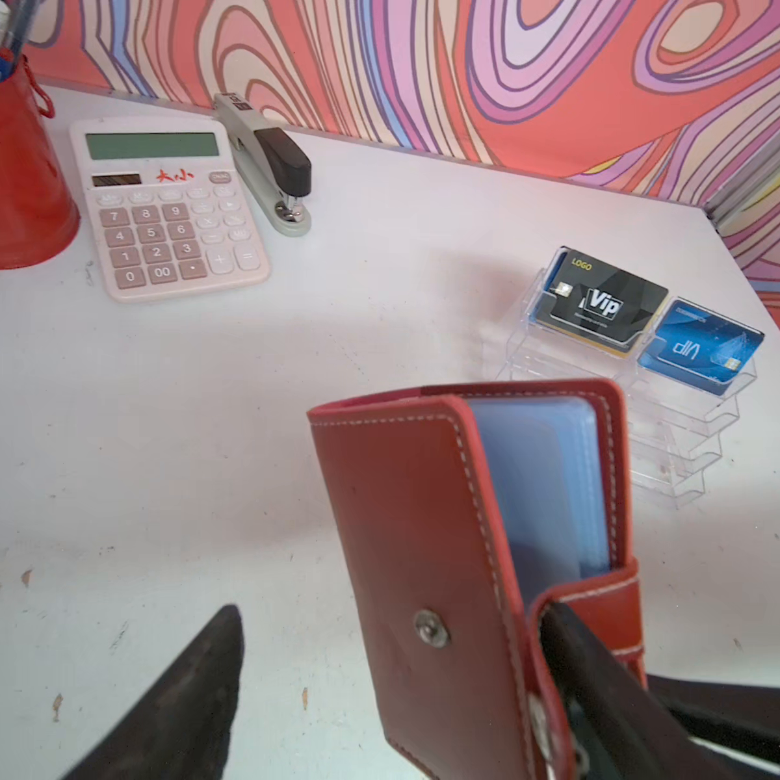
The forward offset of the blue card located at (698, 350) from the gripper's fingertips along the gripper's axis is 27 cm.
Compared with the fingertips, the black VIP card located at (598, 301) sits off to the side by 16 cm right.
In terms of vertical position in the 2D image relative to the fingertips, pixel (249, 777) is further down.
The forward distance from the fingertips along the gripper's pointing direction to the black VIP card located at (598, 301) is 26 cm.
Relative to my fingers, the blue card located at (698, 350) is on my right.
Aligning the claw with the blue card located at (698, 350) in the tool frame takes 25 cm right and 5 cm down.
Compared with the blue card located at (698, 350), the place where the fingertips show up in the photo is lower.
